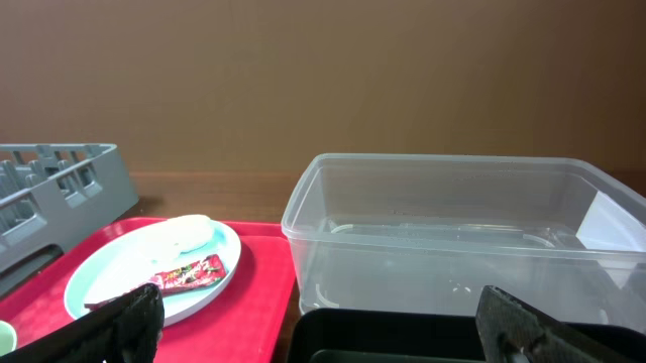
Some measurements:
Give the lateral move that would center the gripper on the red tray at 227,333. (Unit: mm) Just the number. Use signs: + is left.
87
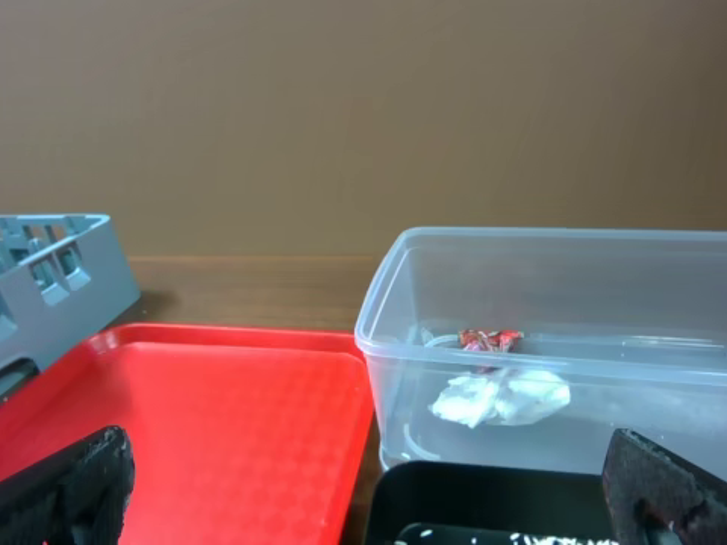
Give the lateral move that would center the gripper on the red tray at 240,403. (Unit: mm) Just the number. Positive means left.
103
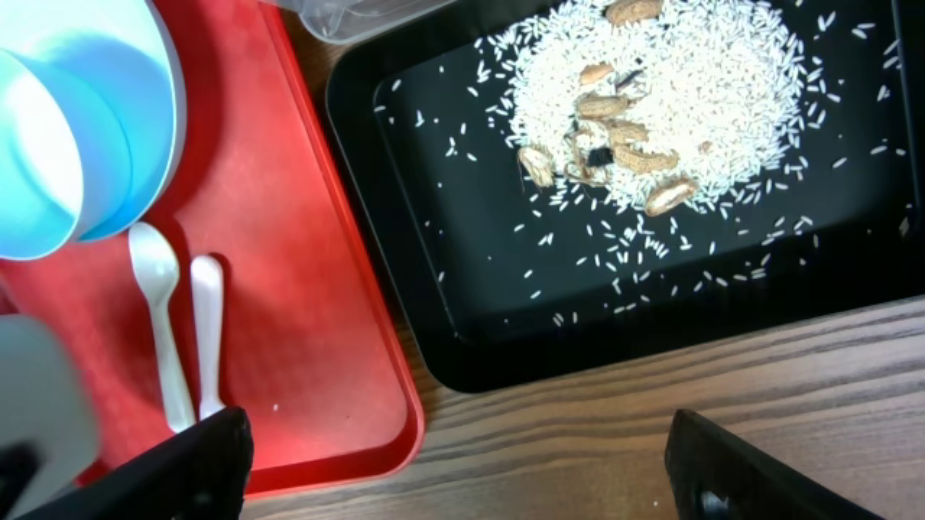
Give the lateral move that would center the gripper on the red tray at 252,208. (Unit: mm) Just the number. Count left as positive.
128
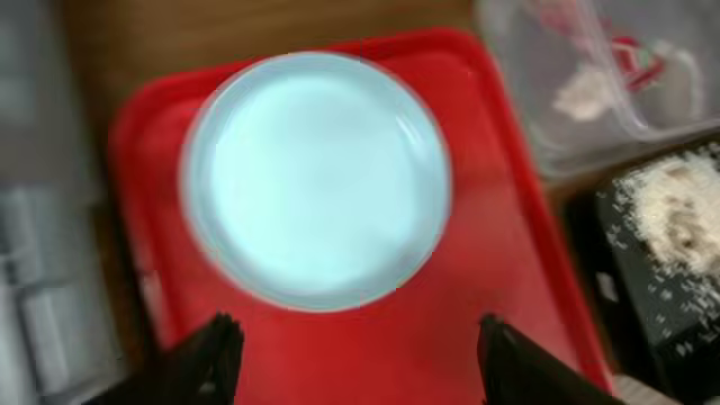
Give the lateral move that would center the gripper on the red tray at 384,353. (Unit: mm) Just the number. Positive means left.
-17
